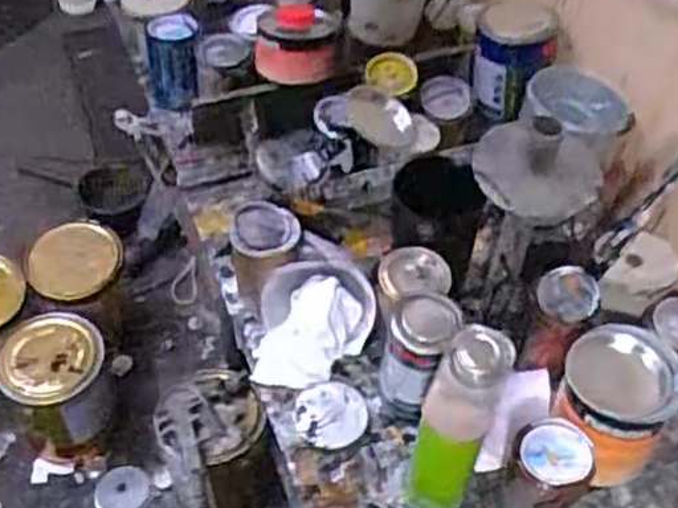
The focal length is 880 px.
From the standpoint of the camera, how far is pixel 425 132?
108.8 cm

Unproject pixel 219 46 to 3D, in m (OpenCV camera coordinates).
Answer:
(-0.156, -0.270, 1.163)

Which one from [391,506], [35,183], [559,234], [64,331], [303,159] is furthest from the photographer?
[35,183]

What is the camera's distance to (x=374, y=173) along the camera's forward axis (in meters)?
1.05

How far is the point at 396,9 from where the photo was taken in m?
1.16

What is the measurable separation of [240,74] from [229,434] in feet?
1.70

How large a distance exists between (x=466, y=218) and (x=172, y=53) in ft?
1.56

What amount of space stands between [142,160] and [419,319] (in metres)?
1.11

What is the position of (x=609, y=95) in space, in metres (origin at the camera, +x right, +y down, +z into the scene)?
(0.303, -0.177, 0.991)

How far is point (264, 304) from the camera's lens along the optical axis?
990mm

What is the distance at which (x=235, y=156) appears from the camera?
1.18 m

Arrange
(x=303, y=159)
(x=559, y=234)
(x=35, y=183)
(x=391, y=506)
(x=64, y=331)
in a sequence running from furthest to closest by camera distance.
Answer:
(x=35, y=183) → (x=64, y=331) → (x=303, y=159) → (x=559, y=234) → (x=391, y=506)

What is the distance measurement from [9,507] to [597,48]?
1.16m

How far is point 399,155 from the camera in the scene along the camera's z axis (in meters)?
1.07

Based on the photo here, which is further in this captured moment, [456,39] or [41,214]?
[41,214]

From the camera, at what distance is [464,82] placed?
118.7cm

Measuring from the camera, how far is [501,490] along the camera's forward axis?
88.1cm

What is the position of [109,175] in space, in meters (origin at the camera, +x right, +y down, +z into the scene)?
(-0.490, -0.168, 1.895)

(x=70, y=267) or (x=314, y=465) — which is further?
(x=70, y=267)

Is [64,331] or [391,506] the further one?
[64,331]

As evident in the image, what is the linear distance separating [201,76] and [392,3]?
0.865 feet

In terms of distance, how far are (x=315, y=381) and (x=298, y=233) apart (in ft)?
0.55

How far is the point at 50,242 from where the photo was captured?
147.9 cm
